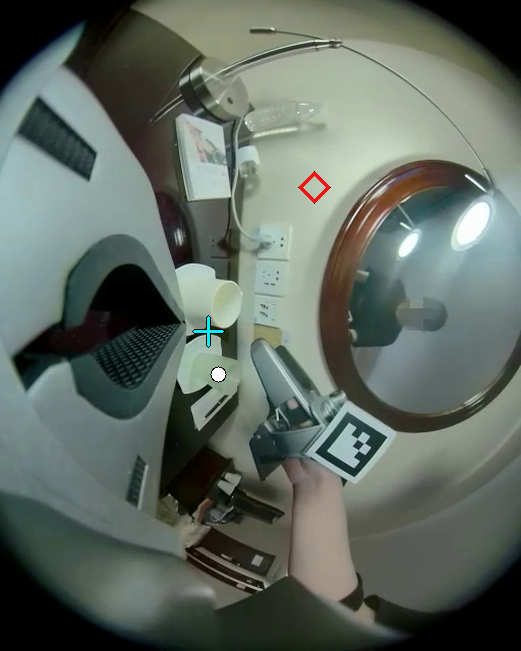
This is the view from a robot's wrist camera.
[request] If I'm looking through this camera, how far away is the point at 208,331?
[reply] about 37.1 cm
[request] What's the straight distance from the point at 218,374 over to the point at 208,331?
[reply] about 12.4 cm
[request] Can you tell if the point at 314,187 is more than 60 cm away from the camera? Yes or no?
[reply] no
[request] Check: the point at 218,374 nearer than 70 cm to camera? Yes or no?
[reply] yes
